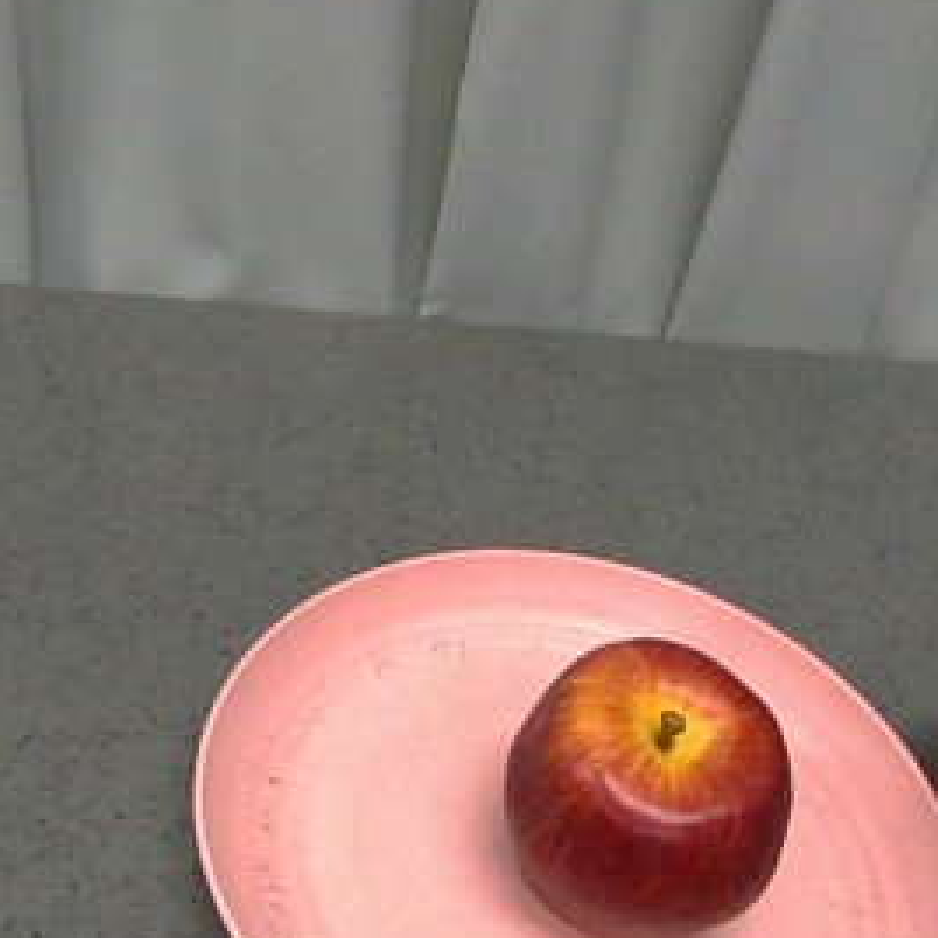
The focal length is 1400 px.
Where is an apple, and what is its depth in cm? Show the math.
Location: (645, 775)
Endpoints: (582, 930), (716, 661)
Span in pixels = sqrt((716 - 582)^2 + (930 - 661)^2) = 301 px
Physical span: about 8.4 cm
Depth = focal length * physical span / span in pixels = 1400 * 8.4 / 301 = 39.1 cm
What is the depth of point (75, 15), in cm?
66.3
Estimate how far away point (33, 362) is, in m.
0.68
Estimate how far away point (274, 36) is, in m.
0.65
